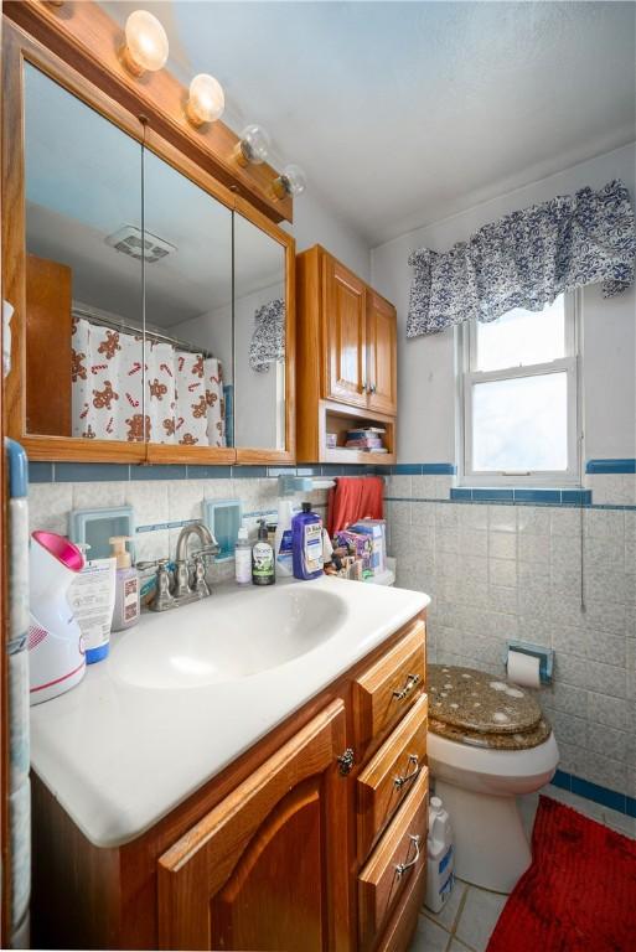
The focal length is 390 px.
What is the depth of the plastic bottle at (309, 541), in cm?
126.4
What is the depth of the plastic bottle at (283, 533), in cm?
130.0
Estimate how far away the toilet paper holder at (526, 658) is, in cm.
157.3
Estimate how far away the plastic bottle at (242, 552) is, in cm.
120.4
